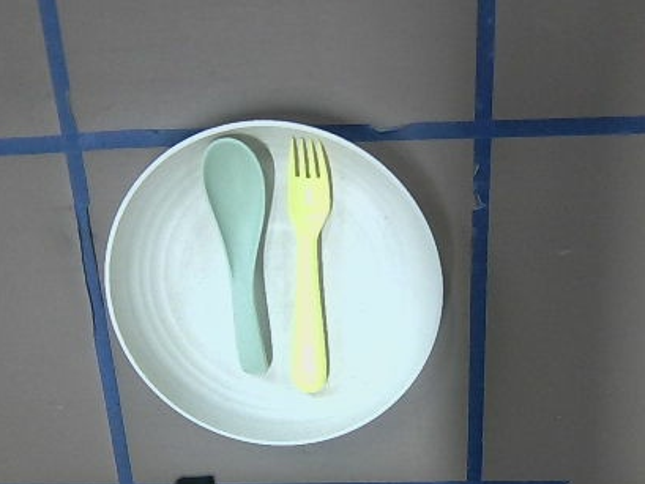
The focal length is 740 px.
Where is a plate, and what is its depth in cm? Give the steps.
Location: (167, 268)
Endpoints: (106, 282), (442, 282)
Apparent span = 442 - 106 = 336 px
Physical span ≈ 19.8 cm
Depth = focal length × physical span / apparent span = 740 × 19.8 / 336 = 43.6 cm
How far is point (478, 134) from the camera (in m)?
0.422
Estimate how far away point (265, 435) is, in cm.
47.0
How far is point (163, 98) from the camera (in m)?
0.421
